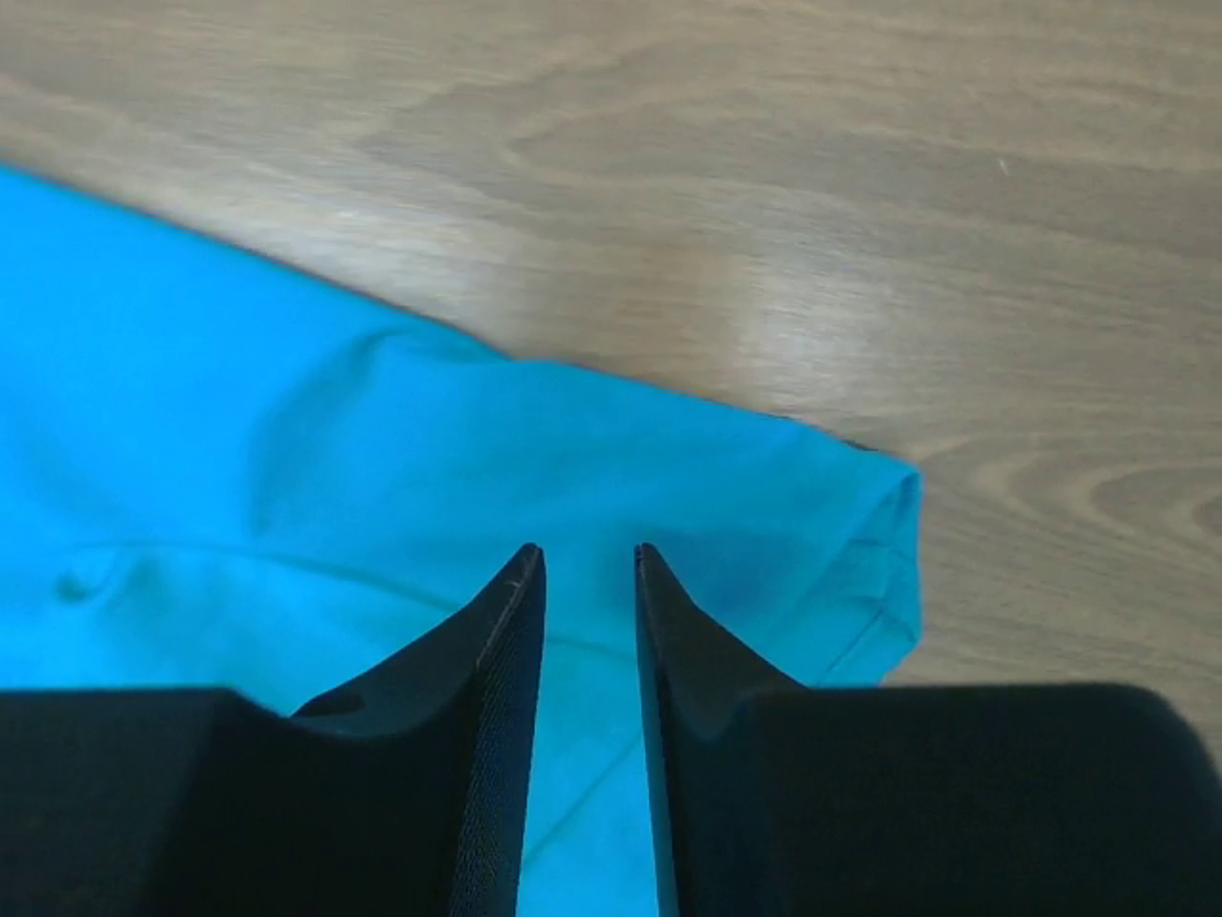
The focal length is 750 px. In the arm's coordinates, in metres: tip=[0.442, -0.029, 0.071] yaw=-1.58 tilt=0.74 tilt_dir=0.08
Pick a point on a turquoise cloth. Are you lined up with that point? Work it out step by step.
Turquoise cloth: at (264, 469)
Going straight down, the gripper lands at: (608, 513)
Offset right in the picture ≈ -0.091 m
Offset up in the picture ≈ 0.012 m
Picture right, in the arm's axes = (cos(yaw), sin(yaw)) = (cos(-1.58), sin(-1.58)) = (-0.009, -1.000)
Picture up, in the arm's axes = (-sin(yaw), cos(yaw)) = (1.000, -0.009)
Move = offset right × picture right + offset up × picture up = -0.091 × (-0.009, -1.000) + 0.012 × (1.000, -0.009) = (0.013, 0.091) m
New position = tip + move = (0.442, -0.029) + (0.013, 0.091) = (0.455, 0.062) m
Length of the move = √(0.013² + 0.091²) = 0.092 m
Lined up (within 0.02 m)? 0.092 ≥ 0.02, so no
